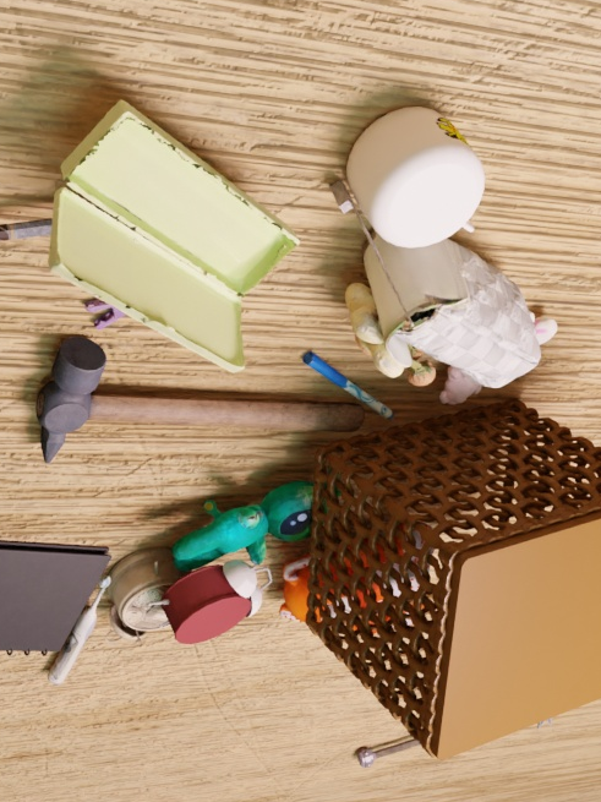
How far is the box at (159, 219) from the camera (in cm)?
79.2
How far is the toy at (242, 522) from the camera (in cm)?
112.6
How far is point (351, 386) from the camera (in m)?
1.058
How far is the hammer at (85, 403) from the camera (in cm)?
101.8
